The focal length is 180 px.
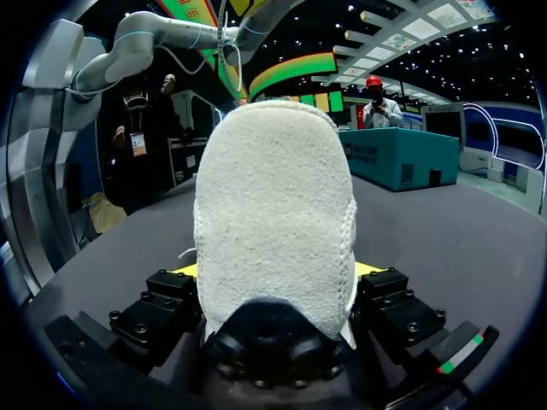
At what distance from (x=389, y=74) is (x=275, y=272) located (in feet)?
28.09

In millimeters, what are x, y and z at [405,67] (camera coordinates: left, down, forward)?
(-5126, -5181, 4434)

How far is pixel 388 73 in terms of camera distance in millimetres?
5152

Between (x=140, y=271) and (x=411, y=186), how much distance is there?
0.51 m

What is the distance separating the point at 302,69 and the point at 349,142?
23.126ft

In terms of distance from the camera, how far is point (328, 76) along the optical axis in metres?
6.05

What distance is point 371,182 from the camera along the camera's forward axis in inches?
17.26

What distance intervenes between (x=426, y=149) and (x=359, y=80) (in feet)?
25.82

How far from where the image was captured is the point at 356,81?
19.261ft

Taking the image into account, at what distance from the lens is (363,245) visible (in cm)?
18.1

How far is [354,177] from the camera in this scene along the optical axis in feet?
1.67

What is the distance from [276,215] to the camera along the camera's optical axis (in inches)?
2.04

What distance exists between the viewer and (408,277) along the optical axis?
118 millimetres

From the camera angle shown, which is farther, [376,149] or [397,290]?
[376,149]

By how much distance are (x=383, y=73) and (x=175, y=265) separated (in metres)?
8.49

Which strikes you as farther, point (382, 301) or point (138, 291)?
point (138, 291)

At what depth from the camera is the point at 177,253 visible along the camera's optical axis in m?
0.19

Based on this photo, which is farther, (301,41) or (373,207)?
(301,41)

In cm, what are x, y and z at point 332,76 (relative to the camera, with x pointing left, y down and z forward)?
(-223.4, -491.7, 600.6)

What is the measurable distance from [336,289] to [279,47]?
7347 millimetres

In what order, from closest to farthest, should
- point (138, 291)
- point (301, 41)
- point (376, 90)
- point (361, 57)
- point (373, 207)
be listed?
1. point (138, 291)
2. point (373, 207)
3. point (376, 90)
4. point (301, 41)
5. point (361, 57)

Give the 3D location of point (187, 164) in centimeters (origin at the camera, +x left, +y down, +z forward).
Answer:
(116.3, -41.4, 212.1)

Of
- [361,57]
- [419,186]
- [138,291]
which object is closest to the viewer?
[138,291]
